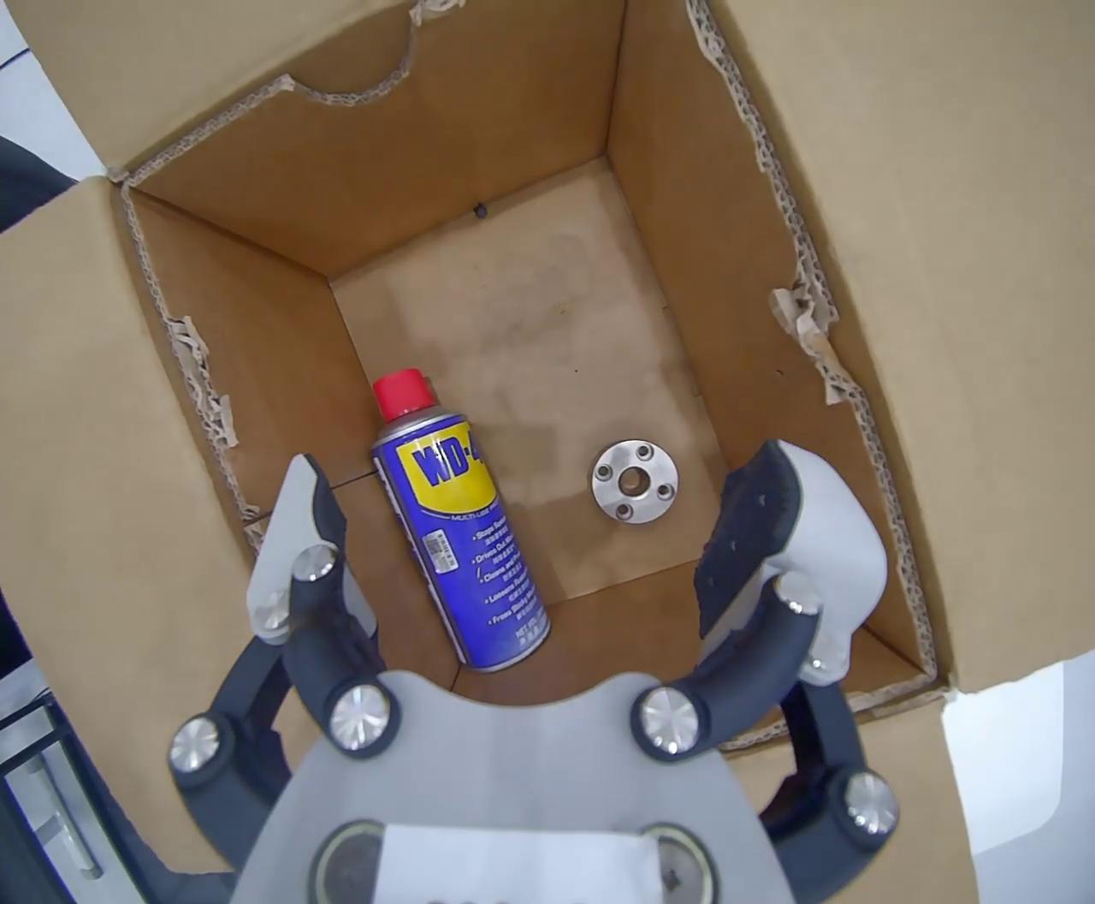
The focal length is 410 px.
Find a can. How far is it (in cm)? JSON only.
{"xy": [464, 531], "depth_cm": 24.4}
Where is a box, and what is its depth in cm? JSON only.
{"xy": [477, 169], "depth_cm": 23.8}
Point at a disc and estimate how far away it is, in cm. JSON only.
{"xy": [636, 481], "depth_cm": 28.2}
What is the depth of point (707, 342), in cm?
23.8
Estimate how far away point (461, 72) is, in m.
0.17
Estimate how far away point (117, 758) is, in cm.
15.7
